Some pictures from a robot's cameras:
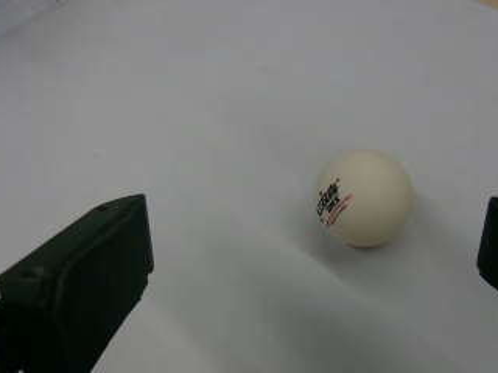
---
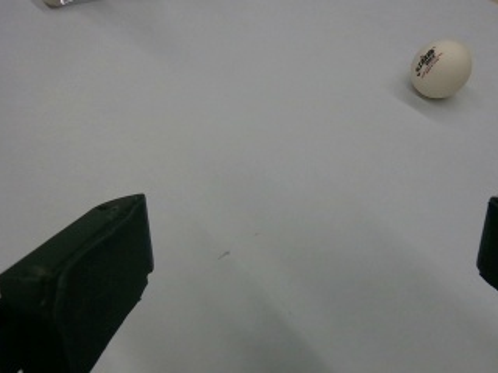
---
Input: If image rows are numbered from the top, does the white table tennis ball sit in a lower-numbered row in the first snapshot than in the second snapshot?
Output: no
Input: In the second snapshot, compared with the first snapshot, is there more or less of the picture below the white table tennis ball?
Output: more
